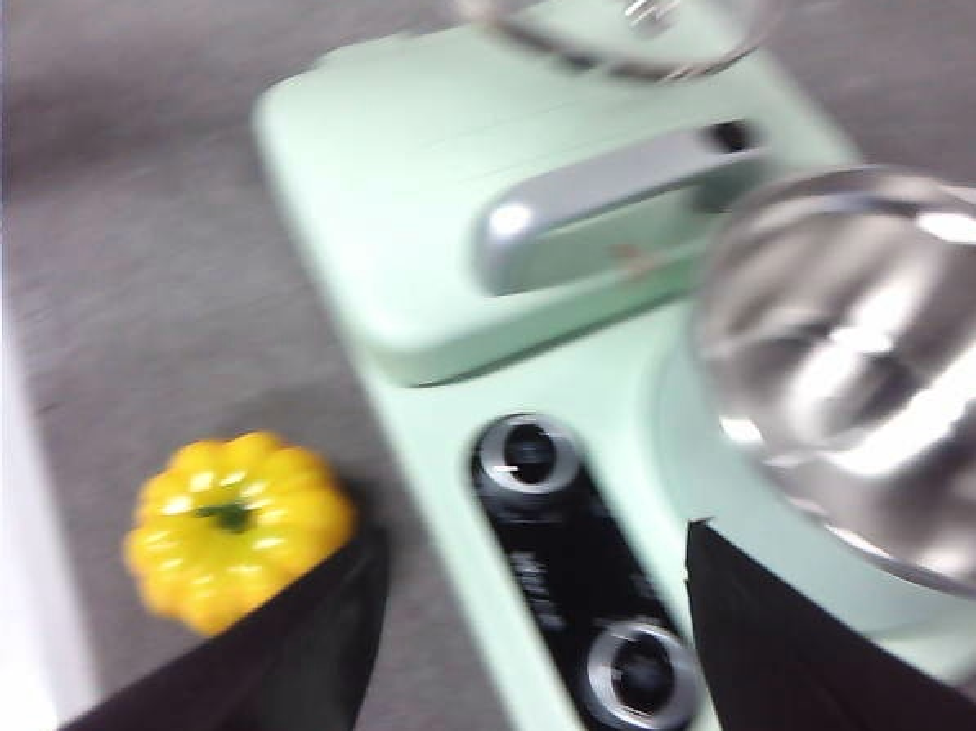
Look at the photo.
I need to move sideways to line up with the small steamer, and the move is 13.6 cm to the right.
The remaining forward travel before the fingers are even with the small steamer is 16.7 cm.
